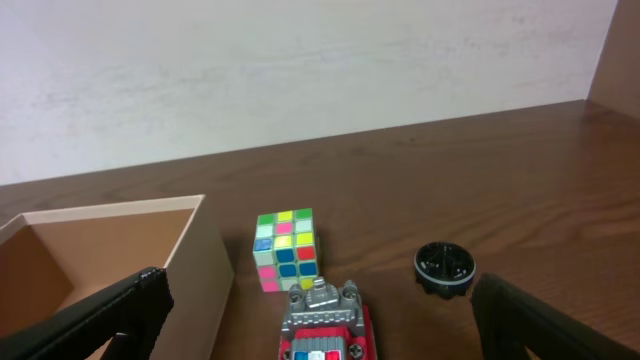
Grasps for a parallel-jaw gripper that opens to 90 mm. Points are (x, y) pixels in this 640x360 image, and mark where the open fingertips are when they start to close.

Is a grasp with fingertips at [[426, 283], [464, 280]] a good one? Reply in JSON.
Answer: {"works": false, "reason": "too_narrow"}

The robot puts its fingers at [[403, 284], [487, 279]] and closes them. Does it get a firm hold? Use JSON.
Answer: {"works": true}

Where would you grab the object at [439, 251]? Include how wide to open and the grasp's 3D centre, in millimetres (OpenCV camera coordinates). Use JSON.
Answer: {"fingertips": [[403, 267], [486, 281]], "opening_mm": 71, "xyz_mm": [114, 87, 293]}

